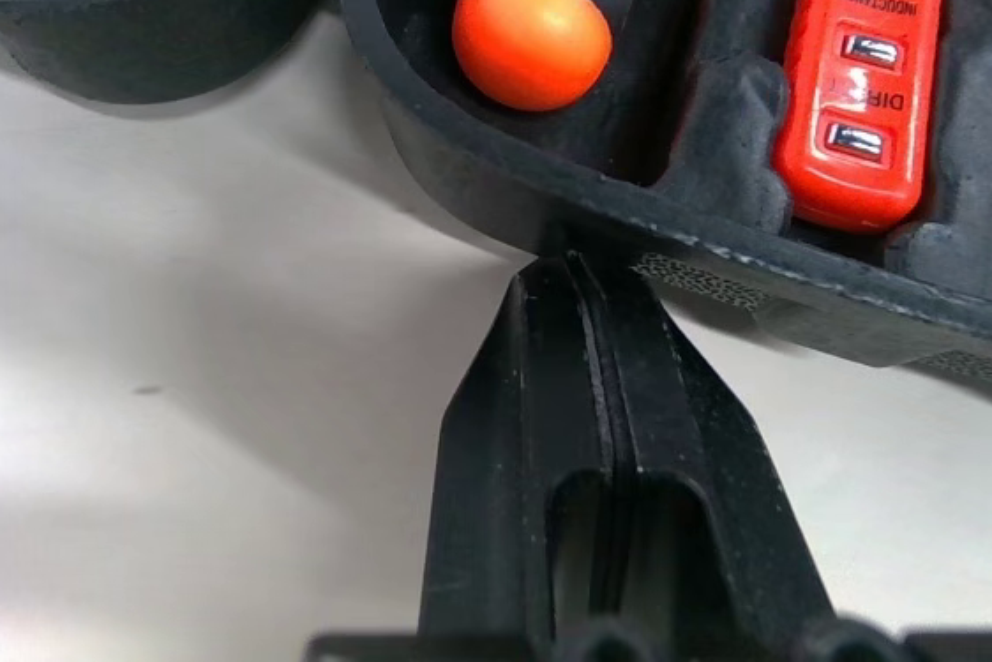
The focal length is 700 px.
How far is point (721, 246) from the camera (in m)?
0.075
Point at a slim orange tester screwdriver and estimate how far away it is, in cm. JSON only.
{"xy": [851, 157], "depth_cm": 9.2}
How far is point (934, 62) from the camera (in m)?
0.099
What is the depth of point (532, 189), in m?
0.082
